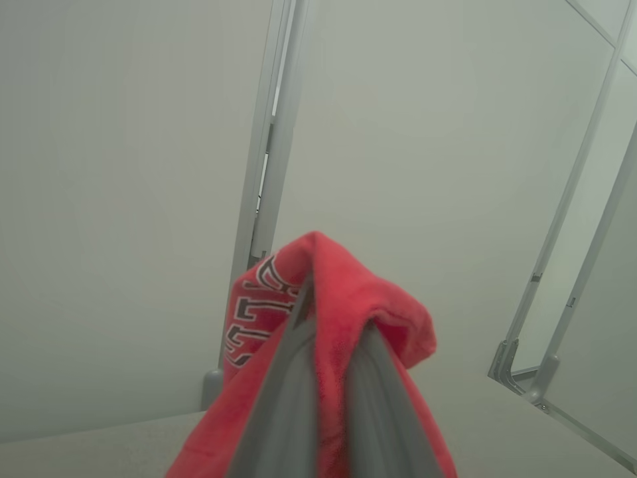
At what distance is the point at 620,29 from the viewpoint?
0.940m

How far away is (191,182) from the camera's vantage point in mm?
553

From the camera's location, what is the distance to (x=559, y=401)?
1.015 metres

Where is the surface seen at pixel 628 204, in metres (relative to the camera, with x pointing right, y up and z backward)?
(0.946, 0.107, -0.924)

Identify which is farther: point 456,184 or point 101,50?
point 456,184

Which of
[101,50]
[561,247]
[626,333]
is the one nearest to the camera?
[101,50]

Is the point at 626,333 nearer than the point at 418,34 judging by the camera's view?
No

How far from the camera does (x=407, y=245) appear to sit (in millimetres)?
814

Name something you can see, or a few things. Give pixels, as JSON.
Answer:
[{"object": "black letters", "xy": [256, 305]}]

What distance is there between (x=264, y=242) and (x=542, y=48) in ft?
2.875

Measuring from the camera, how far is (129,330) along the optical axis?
57.1 cm

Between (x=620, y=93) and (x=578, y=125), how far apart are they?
244mm

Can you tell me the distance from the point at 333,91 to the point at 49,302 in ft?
1.932

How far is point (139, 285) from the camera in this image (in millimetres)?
558

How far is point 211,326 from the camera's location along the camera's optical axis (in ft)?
2.097

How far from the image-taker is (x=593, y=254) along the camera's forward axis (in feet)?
3.249

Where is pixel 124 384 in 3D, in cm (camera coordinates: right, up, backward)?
(-35.0, -26.4, -59.1)

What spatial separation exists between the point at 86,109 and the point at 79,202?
5.15 inches
